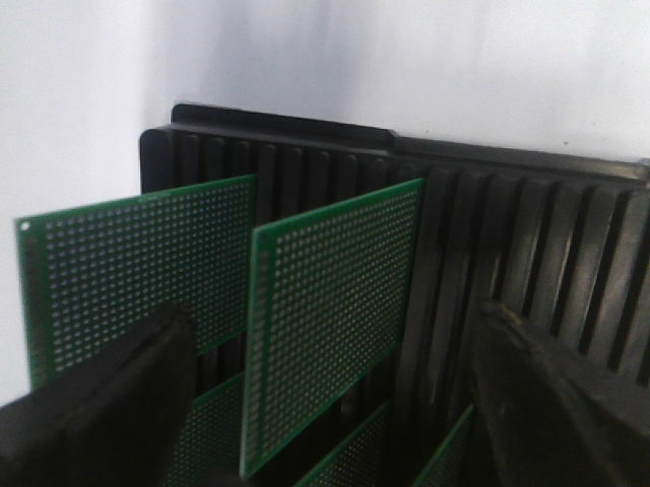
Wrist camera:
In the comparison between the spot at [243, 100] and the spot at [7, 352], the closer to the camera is the spot at [243, 100].
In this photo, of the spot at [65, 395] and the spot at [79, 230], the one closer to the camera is the spot at [65, 395].
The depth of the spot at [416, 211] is 15.9 cm.
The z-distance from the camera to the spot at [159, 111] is 21.4 cm.
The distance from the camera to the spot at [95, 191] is 22.8 cm.
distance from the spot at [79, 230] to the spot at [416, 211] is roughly 9.6 cm
